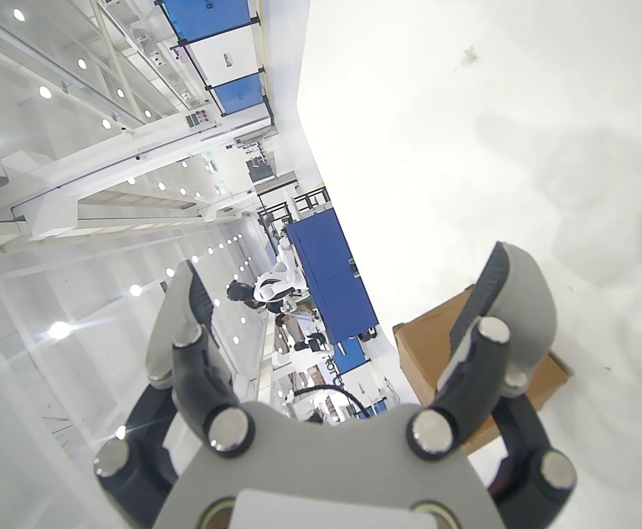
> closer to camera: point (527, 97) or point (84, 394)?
point (527, 97)
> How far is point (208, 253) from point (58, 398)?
4.13 metres
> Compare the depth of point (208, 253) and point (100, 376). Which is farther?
point (208, 253)
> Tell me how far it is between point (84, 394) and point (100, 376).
0.34 metres
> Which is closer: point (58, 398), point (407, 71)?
point (407, 71)
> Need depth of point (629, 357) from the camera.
0.13 metres
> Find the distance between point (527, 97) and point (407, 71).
0.11 metres
